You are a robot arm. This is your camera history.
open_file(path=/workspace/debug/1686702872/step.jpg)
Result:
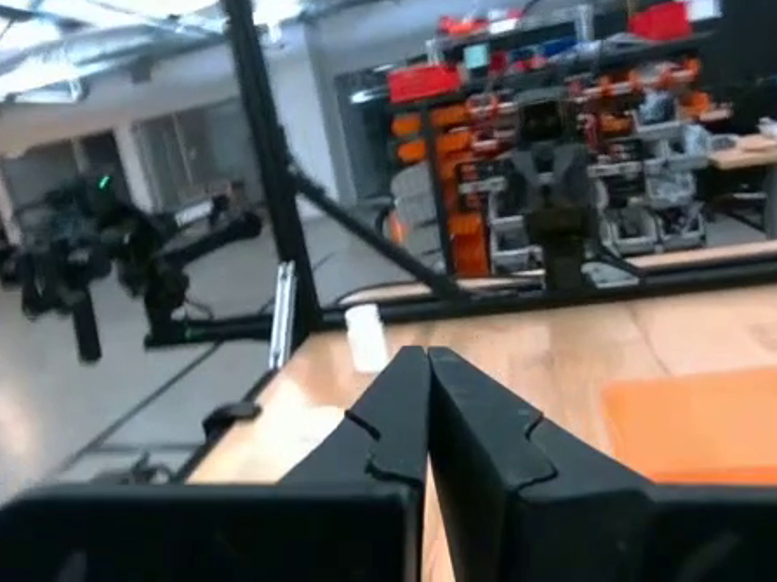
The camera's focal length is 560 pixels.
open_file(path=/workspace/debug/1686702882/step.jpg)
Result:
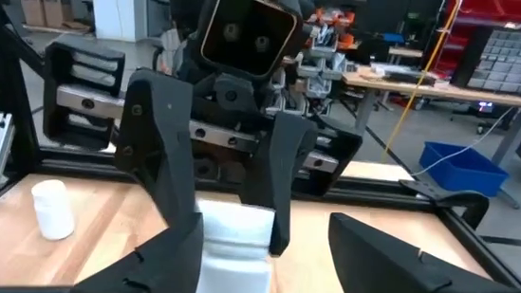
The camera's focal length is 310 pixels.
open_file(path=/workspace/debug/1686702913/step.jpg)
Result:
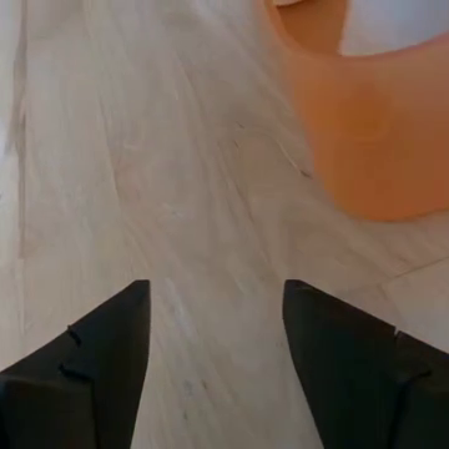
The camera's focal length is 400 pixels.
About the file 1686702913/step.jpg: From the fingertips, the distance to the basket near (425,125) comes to 2.5 in.
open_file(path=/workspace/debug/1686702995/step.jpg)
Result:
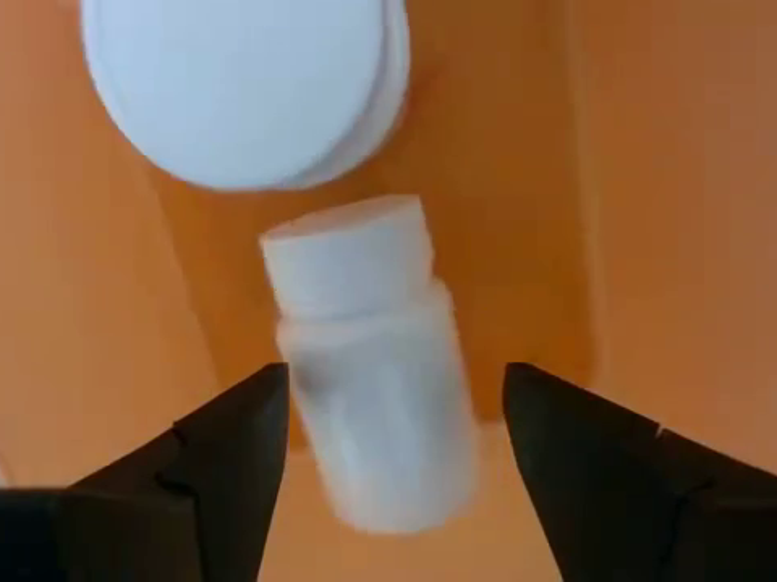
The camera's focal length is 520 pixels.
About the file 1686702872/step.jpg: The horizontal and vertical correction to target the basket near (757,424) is 9.4 in right and 6.3 in down.
